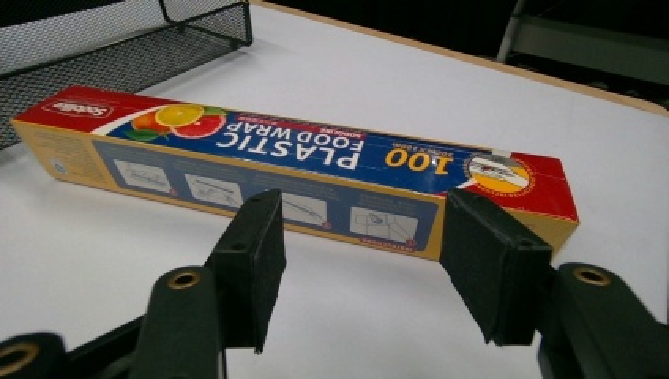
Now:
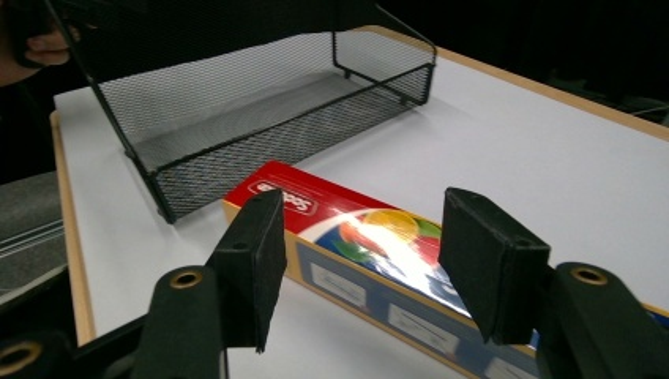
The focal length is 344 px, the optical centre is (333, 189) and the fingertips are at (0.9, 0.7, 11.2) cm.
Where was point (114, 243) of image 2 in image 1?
out of view
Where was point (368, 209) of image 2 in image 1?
[163, 105]
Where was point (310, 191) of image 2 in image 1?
[107, 102]
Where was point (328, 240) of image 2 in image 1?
[120, 131]
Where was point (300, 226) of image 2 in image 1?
[92, 126]
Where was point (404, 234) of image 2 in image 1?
[191, 116]
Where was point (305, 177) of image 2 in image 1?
[105, 93]
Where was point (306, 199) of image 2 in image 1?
[103, 107]
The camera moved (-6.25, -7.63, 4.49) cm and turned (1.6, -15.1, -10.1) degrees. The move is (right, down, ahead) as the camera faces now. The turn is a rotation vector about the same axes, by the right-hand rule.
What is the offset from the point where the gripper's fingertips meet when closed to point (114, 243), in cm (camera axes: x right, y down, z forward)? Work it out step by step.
Same point in image 1: out of view, so can't triangulate
Estimated depth: about 26.6 cm
Right of the camera: about -17.1 cm
Down from the camera: about 4.3 cm
From the fingertips = (right, down, depth) - fingertips = (-17.1, 4.3, 26.6) - (0.9, 0.7, 11.2) = (-18.0, 3.6, 15.4) cm
Would the fingertips close on that exact spot? no
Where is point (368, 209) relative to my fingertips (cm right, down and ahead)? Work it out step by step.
Same point in image 1: (163, 105)
Lens distortion: small
Without the rotation = (163, 105) rotated by (-1.6, 15.1, 10.1) degrees = (280, 103)
Disparity in y = 103 - 209 = -106 px
Pixels from centre = 103 - 189 = -86 px
Depth = (focal length * move down - pixels from centre * move ahead) / disparity = (344 * (-7.63) - (-86) * 4.49) / (-106) = (-2624.72 - (-386.14)) / (-106) = -2238.58 / (-106) = 21.1 cm
Right of the camera = (x - centre x) * depth / focal length = (368 - 333) * 21.1 / 344 = 2.1 cm
Down from the camera = (y - centre y) * depth / focal length = (209 - 189) * 21.1 / 344 = 1.2 cm
From the fingertips = (right, down, depth) - fingertips = (2.1, 1.2, 21.1) - (0.9, 0.7, 11.2) = (1.2, 0.5, 9.9) cm
Would the fingertips close on that exact spot? no
